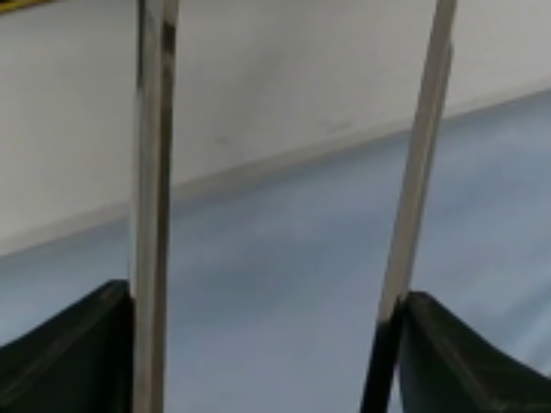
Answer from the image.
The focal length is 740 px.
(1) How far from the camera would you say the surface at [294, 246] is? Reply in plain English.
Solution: That's 29.2 cm.
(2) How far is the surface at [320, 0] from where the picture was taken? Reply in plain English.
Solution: Roughly 29.2 cm from the viewpoint.
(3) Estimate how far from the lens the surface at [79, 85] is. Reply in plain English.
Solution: The camera is 26.5 cm from the surface at [79, 85].
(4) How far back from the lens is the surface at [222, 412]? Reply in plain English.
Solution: About 29.4 cm from the camera.
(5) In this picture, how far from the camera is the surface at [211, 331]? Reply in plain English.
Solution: About 28.7 cm.
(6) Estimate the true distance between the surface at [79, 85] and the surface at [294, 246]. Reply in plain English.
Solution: Around 10.1 cm.
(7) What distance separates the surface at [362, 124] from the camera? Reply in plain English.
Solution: The depth is 30.5 cm.
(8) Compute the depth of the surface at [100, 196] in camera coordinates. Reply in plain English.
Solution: 27.2 cm or so.
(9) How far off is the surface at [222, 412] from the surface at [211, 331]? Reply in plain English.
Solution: Roughly 3.5 cm in a straight line.
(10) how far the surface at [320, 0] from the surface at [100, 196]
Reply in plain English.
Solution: Roughly 11.4 cm.
